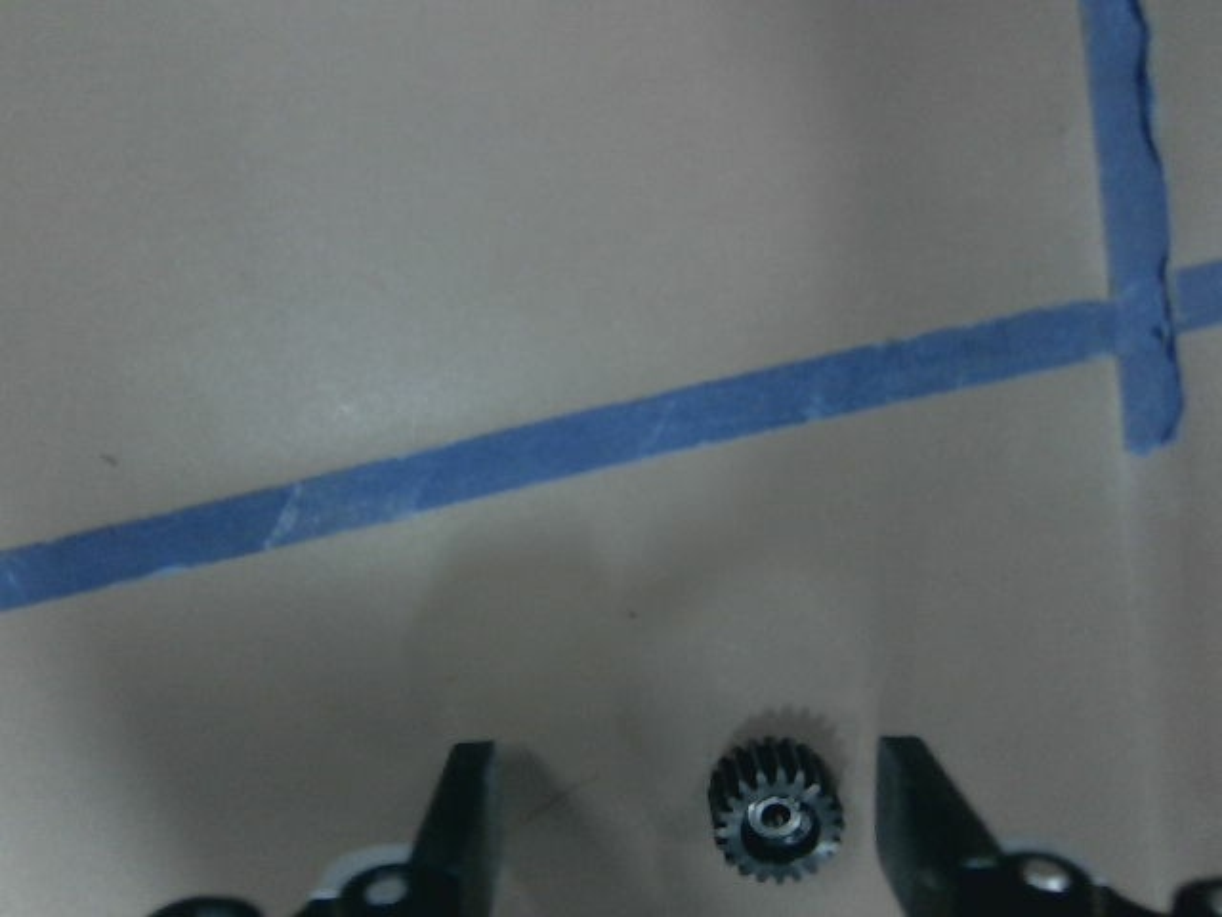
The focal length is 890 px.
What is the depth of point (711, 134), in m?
0.132
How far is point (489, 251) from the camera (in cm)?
13.6
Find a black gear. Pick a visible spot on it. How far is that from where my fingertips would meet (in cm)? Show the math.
Where the fingertips would meet: pixel (684, 779), depth: about 16.0 cm
Black gear: pixel (778, 820), depth: about 15.5 cm
Forward = object depth - fingertip depth = 15.5 - 16.0 = -0.5 cm
Right of the fingertips: about 1.6 cm
Down from the fingertips: about 0.5 cm
Straight-line distance = sqrt(forward^2 + right^2 + down^2) = sqrt((-0.5)^2 + 1.6^2 + 0.5^2) = 1.7 cm
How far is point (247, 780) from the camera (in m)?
0.157
